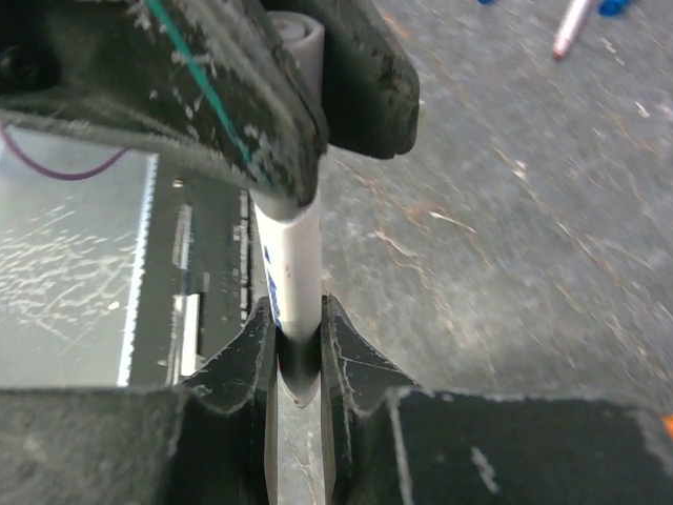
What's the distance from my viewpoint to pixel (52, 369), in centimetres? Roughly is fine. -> 41 centimetres
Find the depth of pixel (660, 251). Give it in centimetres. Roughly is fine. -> 25 centimetres
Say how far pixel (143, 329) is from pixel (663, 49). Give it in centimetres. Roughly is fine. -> 43 centimetres
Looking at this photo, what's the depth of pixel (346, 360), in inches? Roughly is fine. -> 4 inches
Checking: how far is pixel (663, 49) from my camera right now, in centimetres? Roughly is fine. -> 30 centimetres
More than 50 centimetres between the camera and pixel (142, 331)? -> no
